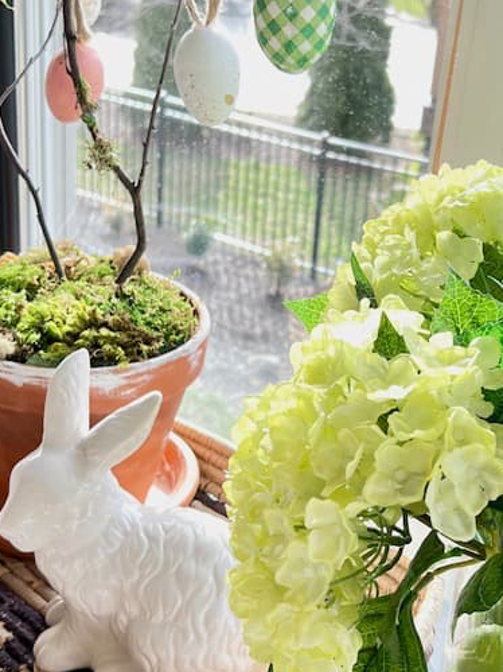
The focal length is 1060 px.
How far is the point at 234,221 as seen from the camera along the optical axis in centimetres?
134

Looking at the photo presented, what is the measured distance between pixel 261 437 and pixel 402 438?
8 centimetres

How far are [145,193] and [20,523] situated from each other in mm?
723

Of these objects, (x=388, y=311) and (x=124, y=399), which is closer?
(x=388, y=311)

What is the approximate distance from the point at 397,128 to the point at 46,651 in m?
0.63

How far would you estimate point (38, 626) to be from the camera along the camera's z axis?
0.89 metres

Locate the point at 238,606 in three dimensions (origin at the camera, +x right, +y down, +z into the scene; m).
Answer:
(-0.01, 0.12, 0.46)

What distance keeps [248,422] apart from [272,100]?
82cm

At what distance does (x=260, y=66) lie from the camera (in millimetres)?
1239

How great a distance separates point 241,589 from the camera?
46 centimetres

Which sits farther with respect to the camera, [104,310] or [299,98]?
[299,98]

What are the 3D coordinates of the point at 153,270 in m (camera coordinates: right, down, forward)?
(-0.13, -0.09, 1.44)

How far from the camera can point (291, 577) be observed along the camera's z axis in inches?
16.9

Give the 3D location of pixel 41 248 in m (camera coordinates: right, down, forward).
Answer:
(-0.22, -0.09, 1.13)

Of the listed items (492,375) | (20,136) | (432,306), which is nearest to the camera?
(492,375)

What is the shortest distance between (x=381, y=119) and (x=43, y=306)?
16.8 inches

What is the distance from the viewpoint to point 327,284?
126 centimetres

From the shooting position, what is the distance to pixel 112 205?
147 cm

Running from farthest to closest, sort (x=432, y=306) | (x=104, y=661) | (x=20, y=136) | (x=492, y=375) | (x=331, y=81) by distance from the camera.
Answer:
1. (x=20, y=136)
2. (x=331, y=81)
3. (x=104, y=661)
4. (x=432, y=306)
5. (x=492, y=375)

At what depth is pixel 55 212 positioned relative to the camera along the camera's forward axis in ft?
4.99

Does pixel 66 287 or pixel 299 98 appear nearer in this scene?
pixel 66 287

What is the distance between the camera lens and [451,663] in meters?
0.63

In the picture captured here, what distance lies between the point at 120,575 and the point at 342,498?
396 millimetres
